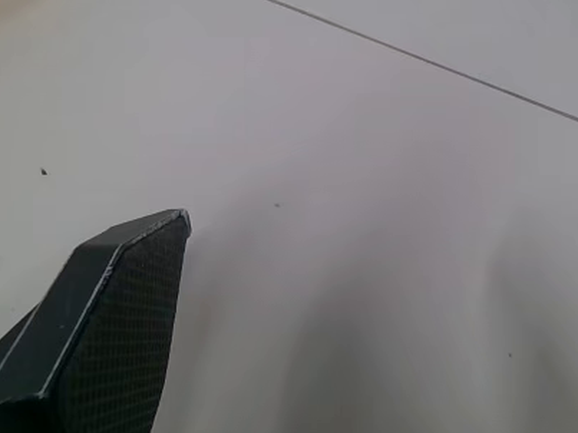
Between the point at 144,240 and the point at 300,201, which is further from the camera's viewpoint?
the point at 300,201

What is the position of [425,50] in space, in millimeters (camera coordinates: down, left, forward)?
(-63, -52, 211)

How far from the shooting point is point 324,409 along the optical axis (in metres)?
0.12

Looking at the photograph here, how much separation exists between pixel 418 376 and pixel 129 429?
0.242 ft

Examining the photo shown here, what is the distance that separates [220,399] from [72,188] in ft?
0.22

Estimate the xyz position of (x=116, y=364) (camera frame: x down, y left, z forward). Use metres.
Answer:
(0.018, 0.021, 0.071)

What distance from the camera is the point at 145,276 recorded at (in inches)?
3.23

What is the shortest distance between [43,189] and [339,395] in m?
0.09

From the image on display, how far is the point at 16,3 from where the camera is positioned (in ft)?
0.64

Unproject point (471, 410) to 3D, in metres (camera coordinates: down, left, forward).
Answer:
(0.042, -0.040, 0.124)

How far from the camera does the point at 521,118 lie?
194mm

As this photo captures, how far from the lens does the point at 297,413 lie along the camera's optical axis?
0.388ft

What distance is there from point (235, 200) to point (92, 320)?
84mm

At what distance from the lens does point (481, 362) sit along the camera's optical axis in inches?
5.18

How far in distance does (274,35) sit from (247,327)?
0.390 ft

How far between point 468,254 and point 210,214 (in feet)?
0.22

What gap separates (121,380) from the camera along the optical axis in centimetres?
7.2

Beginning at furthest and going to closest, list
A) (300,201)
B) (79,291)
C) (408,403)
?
(300,201) → (408,403) → (79,291)

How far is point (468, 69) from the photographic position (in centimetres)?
20.7

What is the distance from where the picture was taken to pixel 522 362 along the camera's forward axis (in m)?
0.13

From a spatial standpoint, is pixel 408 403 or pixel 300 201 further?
pixel 300 201

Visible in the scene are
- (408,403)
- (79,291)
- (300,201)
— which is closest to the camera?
(79,291)
